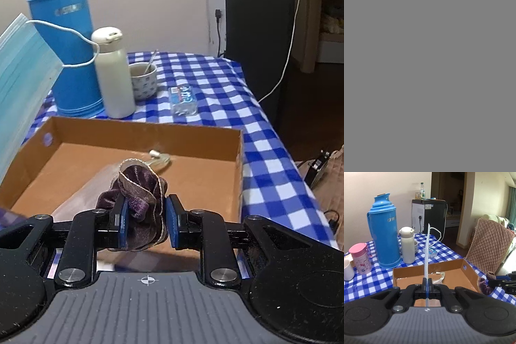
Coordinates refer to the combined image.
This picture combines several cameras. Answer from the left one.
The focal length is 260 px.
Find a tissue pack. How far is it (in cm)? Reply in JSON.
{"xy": [183, 98], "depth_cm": 52.9}
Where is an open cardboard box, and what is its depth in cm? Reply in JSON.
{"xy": [239, 162], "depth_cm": 33.4}
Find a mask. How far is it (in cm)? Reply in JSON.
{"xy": [1, 109], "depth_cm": 24.3}
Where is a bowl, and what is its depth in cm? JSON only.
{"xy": [144, 79], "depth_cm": 56.4}
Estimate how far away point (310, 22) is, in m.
2.003
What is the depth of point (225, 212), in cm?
33.2
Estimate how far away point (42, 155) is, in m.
0.442
